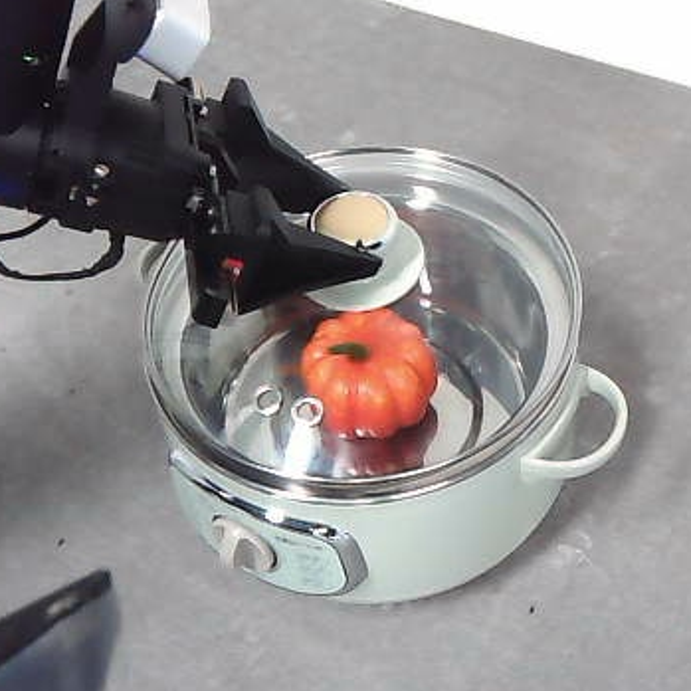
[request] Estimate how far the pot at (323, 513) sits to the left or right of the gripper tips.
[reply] left: 5.2 cm
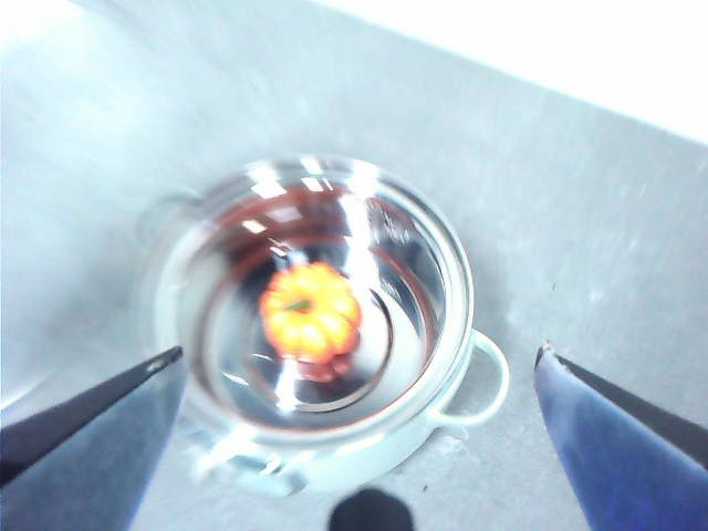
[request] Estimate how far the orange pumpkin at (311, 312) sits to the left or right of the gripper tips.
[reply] left: 3.8 cm
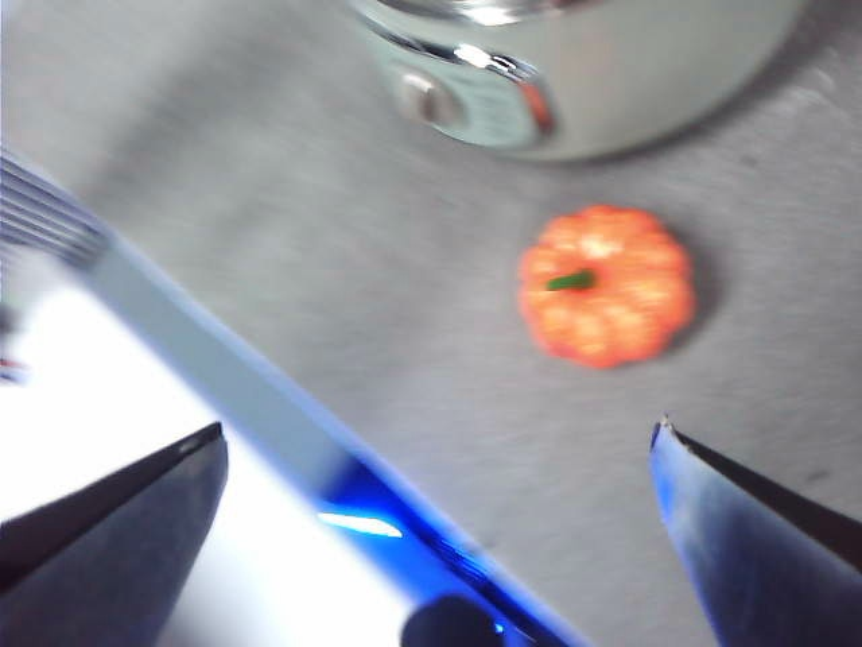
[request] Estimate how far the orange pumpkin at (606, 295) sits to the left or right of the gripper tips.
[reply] right: 7.9 cm
